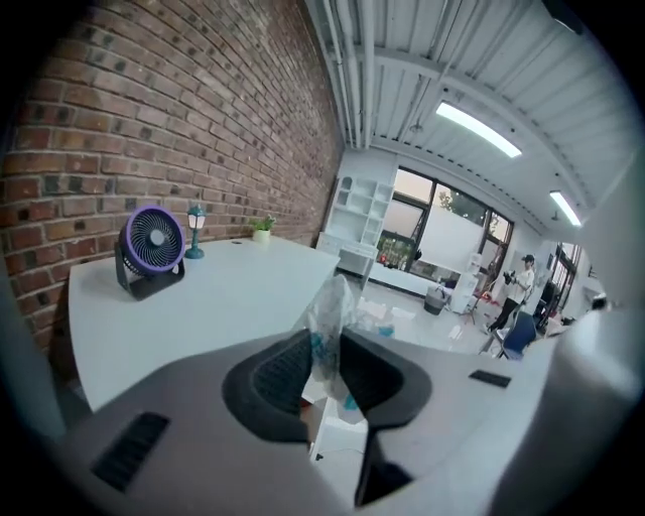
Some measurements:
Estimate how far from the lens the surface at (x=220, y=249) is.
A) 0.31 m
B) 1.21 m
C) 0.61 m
C) 0.61 m
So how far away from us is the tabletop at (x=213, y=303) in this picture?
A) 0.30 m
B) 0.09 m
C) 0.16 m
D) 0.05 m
A) 0.30 m
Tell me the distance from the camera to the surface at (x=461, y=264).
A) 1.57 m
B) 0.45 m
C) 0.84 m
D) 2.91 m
D) 2.91 m
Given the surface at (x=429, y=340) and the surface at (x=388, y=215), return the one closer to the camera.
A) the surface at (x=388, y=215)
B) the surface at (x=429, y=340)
B) the surface at (x=429, y=340)
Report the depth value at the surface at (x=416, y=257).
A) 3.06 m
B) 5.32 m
A) 3.06 m
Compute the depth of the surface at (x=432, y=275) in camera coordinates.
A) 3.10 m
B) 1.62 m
A) 3.10 m
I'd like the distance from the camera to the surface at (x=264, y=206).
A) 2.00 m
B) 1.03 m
B) 1.03 m
